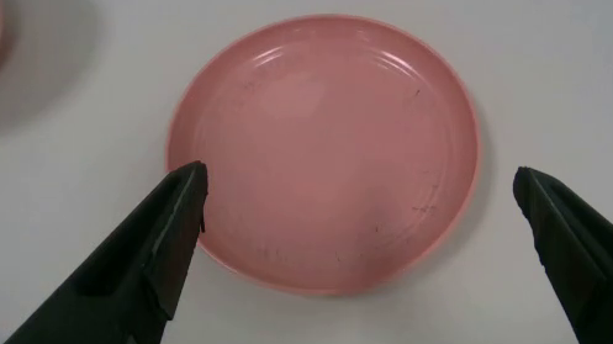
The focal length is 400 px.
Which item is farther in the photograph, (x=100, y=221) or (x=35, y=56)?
(x=35, y=56)

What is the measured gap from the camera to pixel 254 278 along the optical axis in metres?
0.213

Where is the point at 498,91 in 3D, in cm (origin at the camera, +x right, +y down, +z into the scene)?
(13.8, -5.7, 28.2)

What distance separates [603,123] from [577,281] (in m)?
0.235

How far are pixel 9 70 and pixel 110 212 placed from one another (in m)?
0.156

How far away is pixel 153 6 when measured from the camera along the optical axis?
0.343 meters

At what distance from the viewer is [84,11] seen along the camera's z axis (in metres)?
0.345

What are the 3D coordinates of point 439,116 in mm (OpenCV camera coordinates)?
(85, -35, 253)

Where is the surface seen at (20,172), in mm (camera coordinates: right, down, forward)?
(-187, 0, 276)

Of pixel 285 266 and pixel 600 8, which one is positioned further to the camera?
pixel 600 8

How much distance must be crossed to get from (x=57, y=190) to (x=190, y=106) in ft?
0.332

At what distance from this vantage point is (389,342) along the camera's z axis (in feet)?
0.687

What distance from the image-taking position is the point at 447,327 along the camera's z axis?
21.0cm

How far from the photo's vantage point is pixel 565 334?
0.204 meters

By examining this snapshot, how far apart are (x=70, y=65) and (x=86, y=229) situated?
0.458 feet

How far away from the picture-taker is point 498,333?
0.207 metres

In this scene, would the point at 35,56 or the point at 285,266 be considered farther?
the point at 35,56

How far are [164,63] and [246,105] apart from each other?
0.279ft

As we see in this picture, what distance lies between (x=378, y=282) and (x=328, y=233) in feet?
0.147

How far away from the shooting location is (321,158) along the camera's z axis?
0.873 ft

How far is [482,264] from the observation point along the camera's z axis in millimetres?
225
